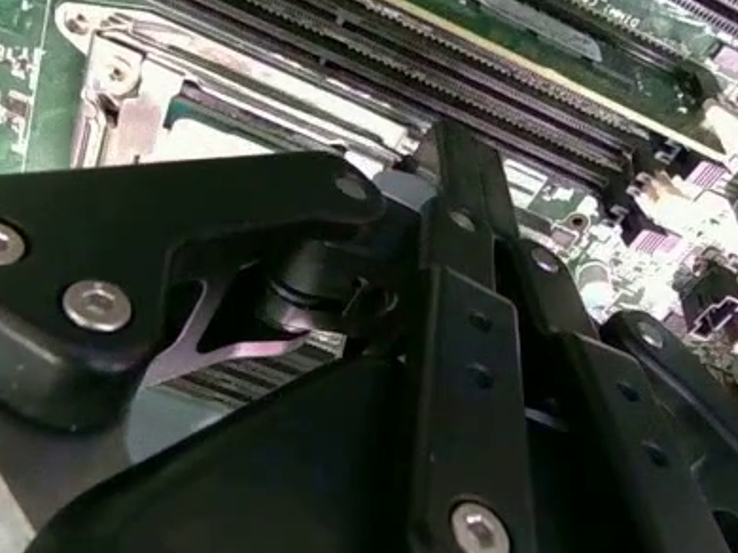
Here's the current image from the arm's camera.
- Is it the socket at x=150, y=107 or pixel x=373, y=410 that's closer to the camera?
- pixel x=373, y=410
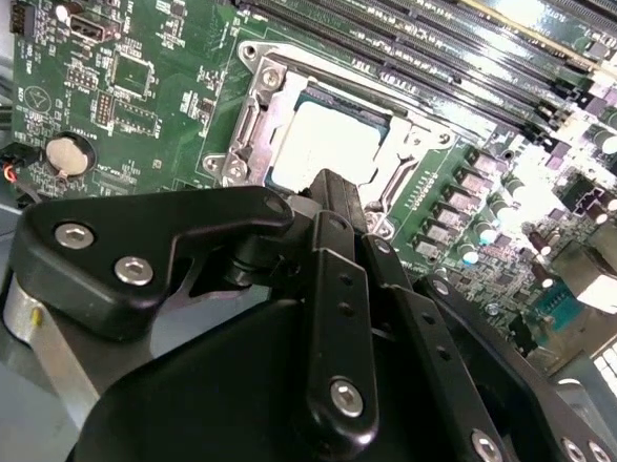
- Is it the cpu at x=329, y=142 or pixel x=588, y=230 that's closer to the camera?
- the cpu at x=329, y=142
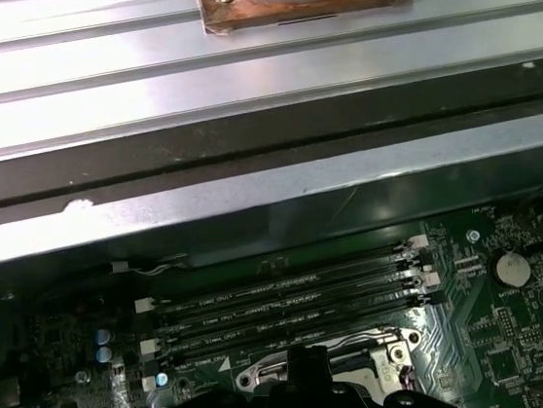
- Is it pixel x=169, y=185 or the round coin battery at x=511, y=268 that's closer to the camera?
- pixel x=169, y=185
